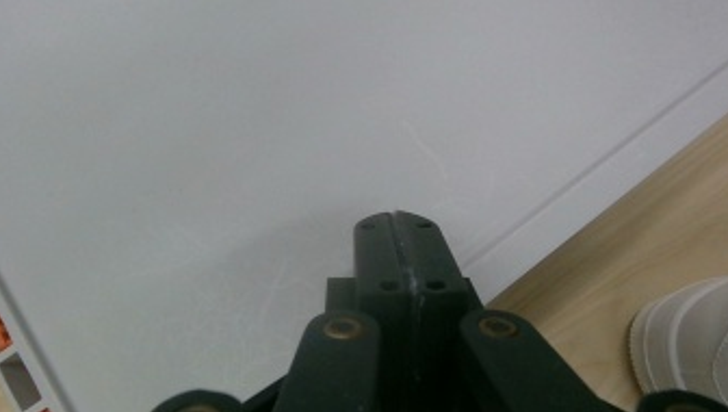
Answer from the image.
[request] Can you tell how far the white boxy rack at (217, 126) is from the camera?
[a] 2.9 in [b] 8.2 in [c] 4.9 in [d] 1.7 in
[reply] c
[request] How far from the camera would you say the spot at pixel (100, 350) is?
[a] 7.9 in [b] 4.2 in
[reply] b
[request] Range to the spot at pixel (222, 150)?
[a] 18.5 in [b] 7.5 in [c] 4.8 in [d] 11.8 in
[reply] c
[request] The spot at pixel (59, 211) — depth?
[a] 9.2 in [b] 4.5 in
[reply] b
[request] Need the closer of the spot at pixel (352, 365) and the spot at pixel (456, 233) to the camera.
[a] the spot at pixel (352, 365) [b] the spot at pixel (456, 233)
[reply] a
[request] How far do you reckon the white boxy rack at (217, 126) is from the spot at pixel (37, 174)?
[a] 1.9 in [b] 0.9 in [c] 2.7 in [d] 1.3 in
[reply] a
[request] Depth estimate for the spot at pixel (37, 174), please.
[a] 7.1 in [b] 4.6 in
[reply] b
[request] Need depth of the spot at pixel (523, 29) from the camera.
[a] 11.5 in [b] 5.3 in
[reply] b
